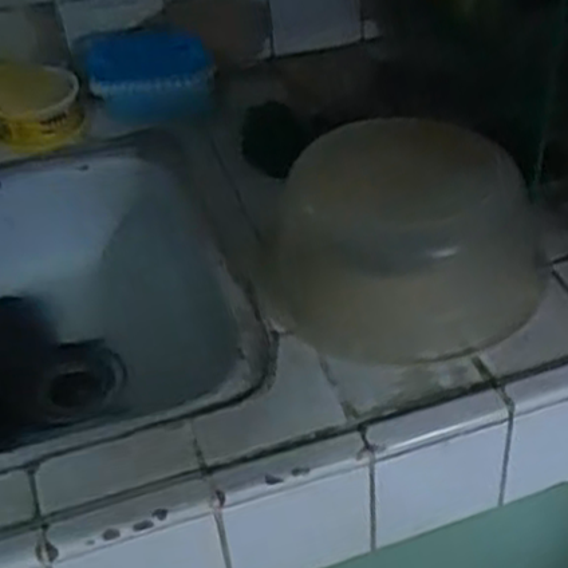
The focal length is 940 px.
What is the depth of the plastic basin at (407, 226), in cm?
79.0
